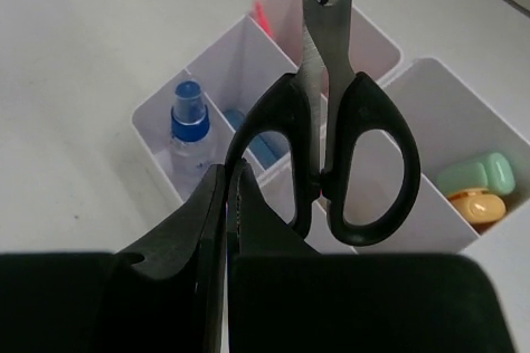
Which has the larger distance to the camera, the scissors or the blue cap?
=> The blue cap
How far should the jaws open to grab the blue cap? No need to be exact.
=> 2 cm
